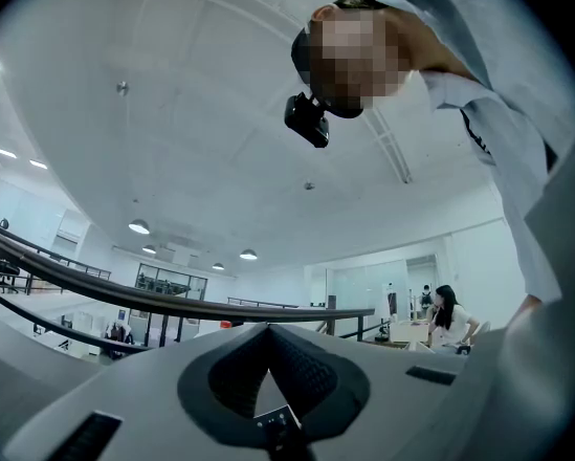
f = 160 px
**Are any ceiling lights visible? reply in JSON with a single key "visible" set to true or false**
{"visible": true}

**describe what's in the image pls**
A wide-angle view from a gripper camera shows a bright white room with dark rails, a person with a blurred face leaning in from above, and a long-haired person off to the right.

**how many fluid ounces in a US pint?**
There are 16 US fluid ounces in a US pint.

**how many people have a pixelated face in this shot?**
One person has a pixelated face.

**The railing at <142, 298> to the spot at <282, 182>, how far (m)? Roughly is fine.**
The straight-line distance between the railing at <142, 298> and the spot at <282, 182> is 3.5 m.

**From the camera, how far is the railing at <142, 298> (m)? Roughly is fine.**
The railing at <142, 298> is at a depth of 0.4 m.

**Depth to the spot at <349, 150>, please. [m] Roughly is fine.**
Seen from the camera, the spot at <349, 150> lies at a depth of 2.7 m.

